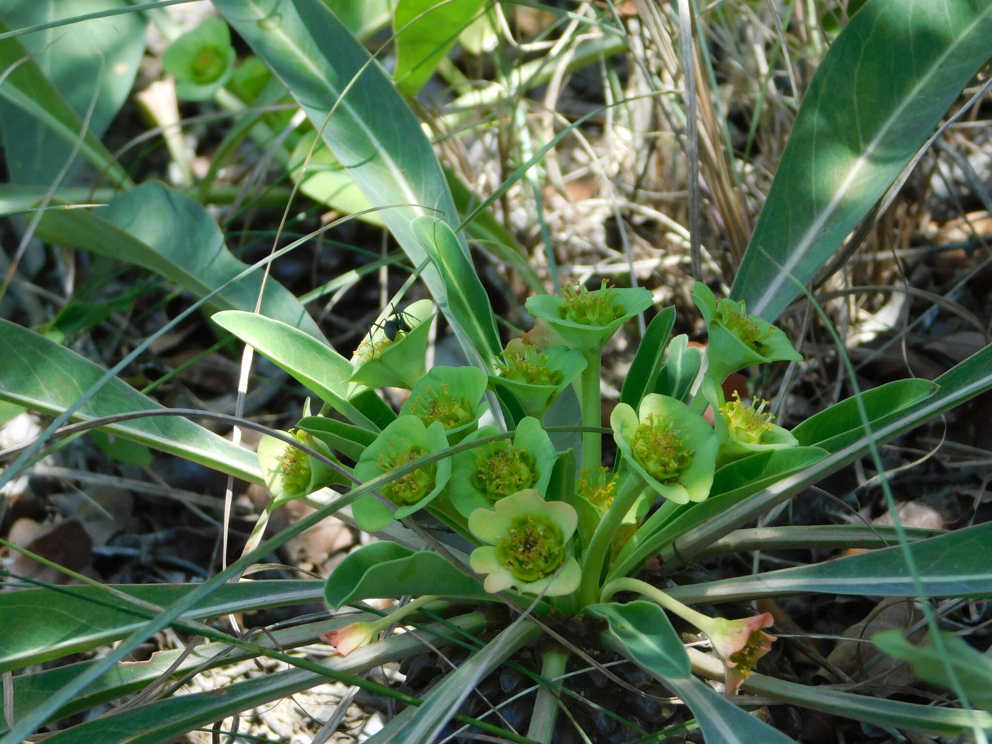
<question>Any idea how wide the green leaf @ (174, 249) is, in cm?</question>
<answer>1.8 cm</answer>
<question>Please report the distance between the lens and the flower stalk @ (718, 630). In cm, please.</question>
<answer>20.1 cm</answer>
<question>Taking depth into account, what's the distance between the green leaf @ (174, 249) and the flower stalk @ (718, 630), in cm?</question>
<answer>15.4 cm</answer>
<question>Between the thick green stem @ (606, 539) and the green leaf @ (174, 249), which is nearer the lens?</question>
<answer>the thick green stem</answer>
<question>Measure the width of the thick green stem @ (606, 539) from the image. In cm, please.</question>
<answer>0.4 cm</answer>
